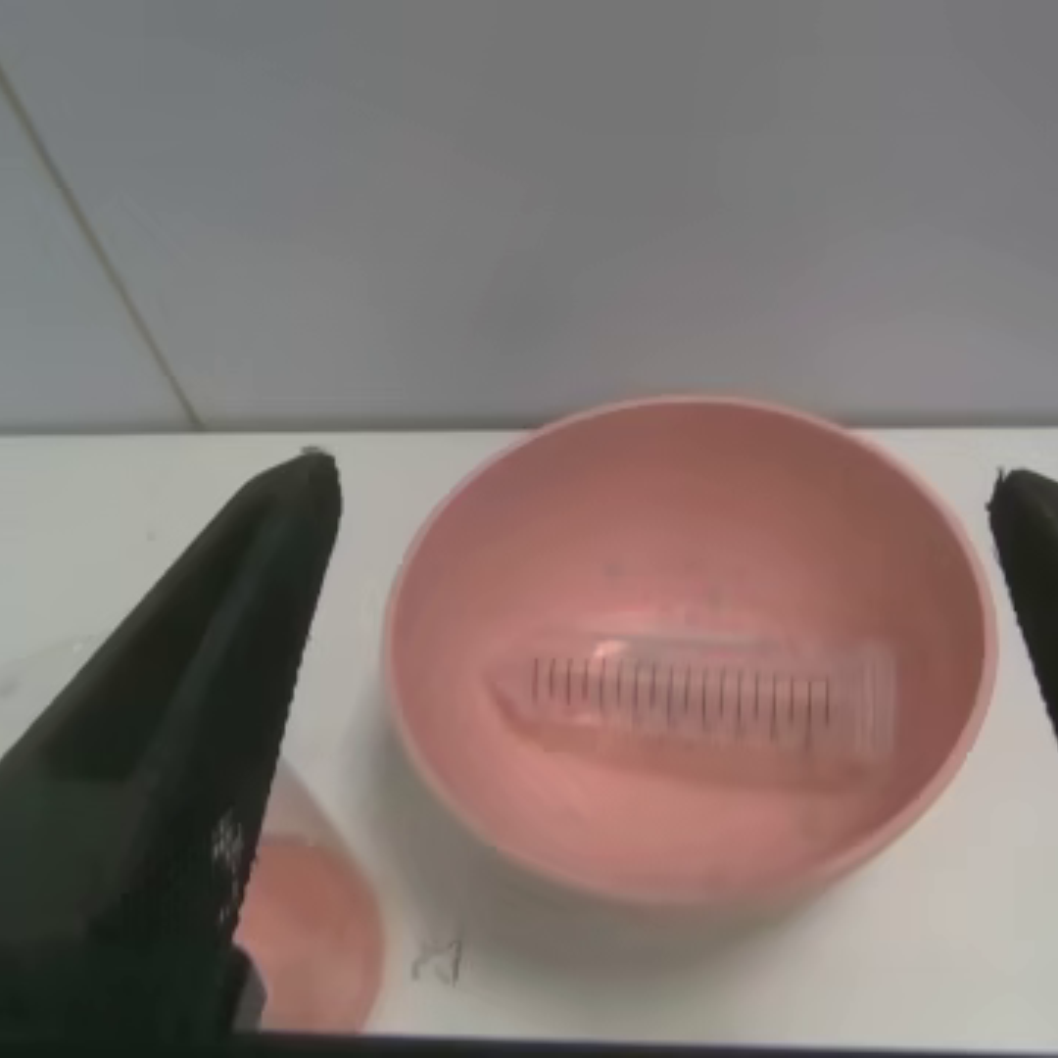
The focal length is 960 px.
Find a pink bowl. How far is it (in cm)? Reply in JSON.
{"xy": [686, 471], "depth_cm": 29.8}
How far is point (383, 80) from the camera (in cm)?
28.9
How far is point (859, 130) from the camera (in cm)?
28.8
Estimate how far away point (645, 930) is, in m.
0.26
